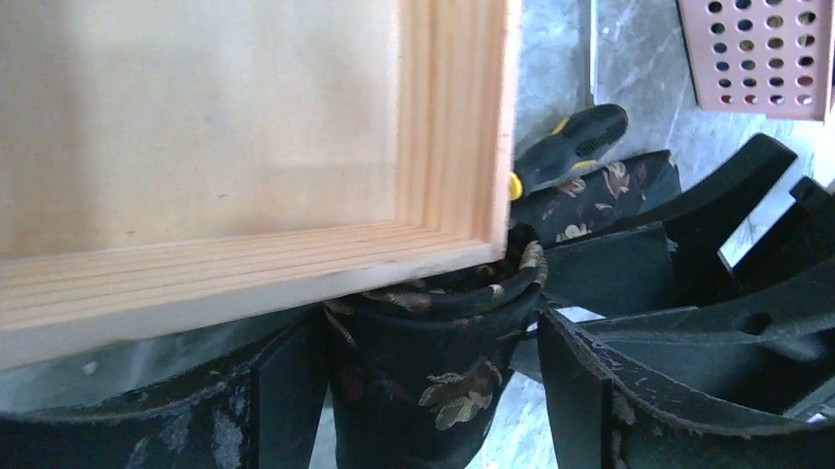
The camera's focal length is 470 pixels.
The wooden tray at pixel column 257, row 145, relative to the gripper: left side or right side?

Left.

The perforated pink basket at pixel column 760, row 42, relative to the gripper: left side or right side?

Right.

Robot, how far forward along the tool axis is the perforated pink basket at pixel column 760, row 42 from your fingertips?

207 mm.

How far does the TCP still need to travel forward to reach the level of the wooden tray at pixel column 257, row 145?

24 mm.

